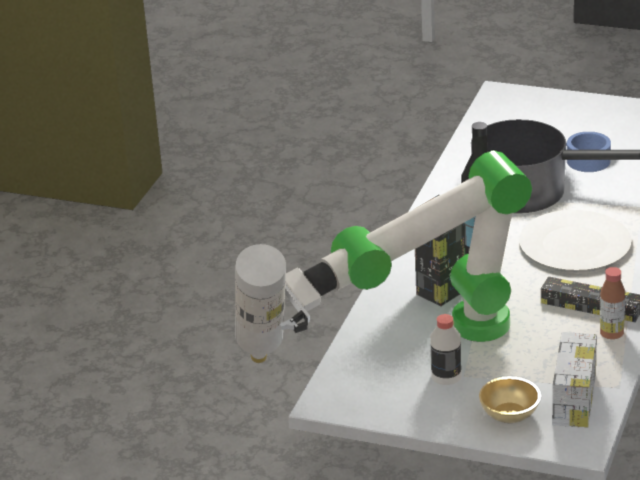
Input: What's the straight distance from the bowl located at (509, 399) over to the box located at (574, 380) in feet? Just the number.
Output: 0.5
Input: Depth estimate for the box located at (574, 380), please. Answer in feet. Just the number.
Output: 11.7
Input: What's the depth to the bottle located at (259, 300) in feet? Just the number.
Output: 11.6
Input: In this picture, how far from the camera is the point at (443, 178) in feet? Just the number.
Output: 14.3
